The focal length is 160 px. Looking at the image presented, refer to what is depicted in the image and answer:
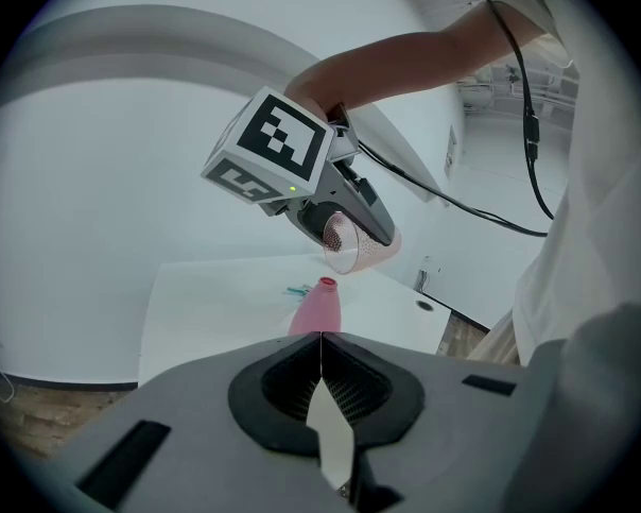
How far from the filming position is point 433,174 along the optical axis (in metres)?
1.112

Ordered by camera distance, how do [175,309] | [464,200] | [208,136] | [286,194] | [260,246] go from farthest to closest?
[464,200] → [260,246] → [208,136] → [175,309] → [286,194]

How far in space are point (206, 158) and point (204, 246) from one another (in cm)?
29.6

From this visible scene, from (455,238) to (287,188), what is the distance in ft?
8.449

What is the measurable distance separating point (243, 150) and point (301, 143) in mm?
37

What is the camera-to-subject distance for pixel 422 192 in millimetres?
1442

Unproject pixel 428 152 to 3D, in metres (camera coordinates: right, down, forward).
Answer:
(0.806, -0.778, 0.940)

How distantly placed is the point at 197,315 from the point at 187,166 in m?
0.443

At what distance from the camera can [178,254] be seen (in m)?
0.442

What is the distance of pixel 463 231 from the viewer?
1.757 m

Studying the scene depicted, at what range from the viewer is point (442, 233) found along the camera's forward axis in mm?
1943

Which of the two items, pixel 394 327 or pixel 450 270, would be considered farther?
pixel 450 270

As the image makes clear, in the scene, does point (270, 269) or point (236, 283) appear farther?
point (270, 269)

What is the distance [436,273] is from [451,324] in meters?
0.714

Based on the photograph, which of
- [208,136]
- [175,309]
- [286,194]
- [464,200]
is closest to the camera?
[286,194]

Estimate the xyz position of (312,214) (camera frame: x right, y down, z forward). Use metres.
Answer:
(-0.010, -0.056, 0.206)

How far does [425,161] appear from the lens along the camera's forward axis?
0.944 meters

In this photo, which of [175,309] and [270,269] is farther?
[270,269]

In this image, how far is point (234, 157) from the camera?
7.1cm

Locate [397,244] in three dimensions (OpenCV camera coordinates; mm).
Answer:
(90, -14, 177)

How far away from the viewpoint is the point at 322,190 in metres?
0.130

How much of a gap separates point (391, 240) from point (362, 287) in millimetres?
428

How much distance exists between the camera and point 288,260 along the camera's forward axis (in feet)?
2.110
